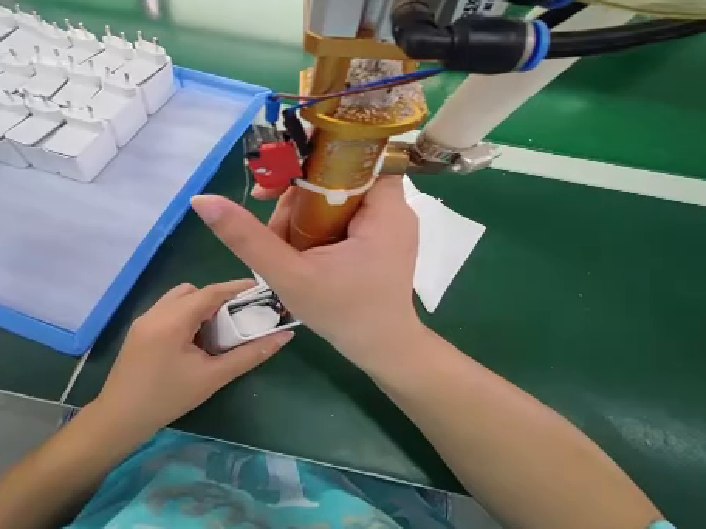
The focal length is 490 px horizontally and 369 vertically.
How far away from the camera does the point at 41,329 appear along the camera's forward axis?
1.082 ft

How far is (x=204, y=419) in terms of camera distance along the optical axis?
1.215ft

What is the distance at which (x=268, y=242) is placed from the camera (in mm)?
190

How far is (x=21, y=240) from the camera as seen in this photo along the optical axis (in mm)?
379

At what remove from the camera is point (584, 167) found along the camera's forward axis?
0.50 meters

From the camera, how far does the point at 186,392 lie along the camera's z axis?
0.988 ft

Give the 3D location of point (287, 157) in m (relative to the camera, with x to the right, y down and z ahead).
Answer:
(-0.021, -0.046, 0.153)

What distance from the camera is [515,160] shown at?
0.48 meters

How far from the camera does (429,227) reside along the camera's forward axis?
1.518 ft

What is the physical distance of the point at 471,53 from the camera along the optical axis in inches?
3.18

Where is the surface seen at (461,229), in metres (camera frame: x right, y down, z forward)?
(0.096, -0.045, 0.469)
